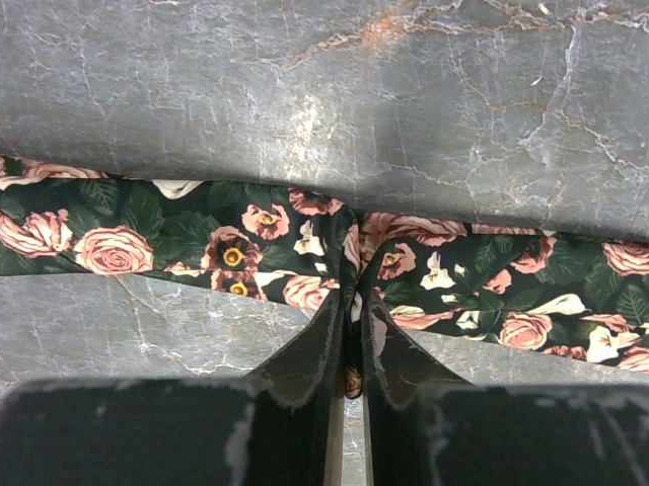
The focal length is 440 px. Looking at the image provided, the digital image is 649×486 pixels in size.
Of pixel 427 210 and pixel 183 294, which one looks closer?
pixel 427 210

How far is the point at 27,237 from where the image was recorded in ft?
0.587

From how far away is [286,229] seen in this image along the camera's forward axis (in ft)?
0.530

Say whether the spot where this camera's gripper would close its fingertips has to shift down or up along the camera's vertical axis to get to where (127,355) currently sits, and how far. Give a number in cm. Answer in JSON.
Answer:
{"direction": "down", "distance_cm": 3.2}

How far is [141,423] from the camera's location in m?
0.033

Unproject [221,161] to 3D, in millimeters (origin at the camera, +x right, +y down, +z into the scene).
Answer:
(-38, -30, 167)

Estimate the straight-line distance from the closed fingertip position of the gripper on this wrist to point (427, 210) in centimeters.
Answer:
4.4

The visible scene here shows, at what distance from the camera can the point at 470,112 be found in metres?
0.147

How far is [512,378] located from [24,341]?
22.0cm

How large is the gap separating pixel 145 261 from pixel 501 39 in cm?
15.2

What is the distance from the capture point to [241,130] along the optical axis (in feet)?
0.530

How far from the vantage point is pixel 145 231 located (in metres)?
0.171

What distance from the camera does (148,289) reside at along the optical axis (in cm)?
19.1

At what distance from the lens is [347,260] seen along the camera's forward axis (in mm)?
157

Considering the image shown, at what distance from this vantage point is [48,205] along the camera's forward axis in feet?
0.566

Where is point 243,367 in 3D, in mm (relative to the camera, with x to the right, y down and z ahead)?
(-36, 55, 198)

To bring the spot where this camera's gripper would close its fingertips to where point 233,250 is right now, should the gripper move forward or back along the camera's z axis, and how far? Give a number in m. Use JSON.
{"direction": "forward", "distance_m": 0.019}

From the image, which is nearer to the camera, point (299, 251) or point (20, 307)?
point (299, 251)

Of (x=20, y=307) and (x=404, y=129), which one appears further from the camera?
(x=20, y=307)

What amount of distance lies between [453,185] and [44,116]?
155mm

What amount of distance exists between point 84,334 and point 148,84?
0.116 m

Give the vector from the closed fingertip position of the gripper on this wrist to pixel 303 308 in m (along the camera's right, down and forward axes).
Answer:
(-0.018, 0.007, 0.025)

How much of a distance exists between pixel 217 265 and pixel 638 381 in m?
0.178

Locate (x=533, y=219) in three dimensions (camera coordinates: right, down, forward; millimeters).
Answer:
(78, -9, 156)

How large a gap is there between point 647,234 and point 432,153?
3.37 inches
